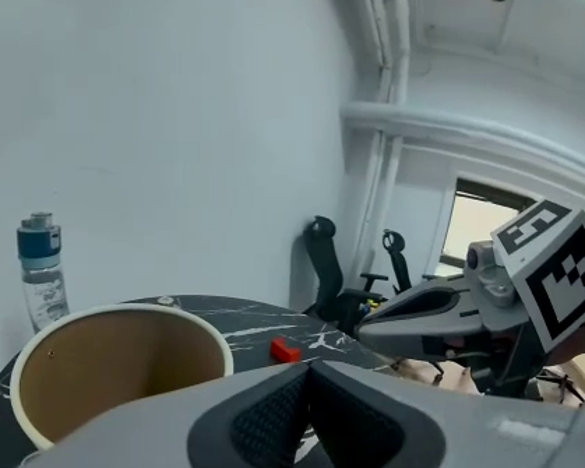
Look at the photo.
what depth is point 197,266 at
82.5 centimetres
What's the depth of point 439,294 in this frame?
16.0 centimetres
How far into the scene is the red block located at 284,348, counting from the camera?
41.7 centimetres
